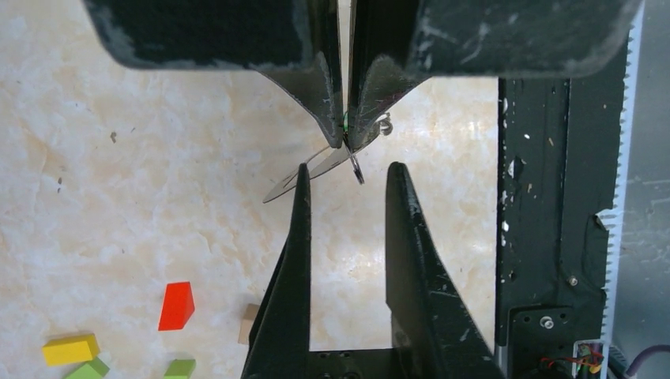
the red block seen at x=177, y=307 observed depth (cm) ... 35.2
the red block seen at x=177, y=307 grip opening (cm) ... 3.2
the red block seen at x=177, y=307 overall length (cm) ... 4.8
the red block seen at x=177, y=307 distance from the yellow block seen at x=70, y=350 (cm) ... 13.7
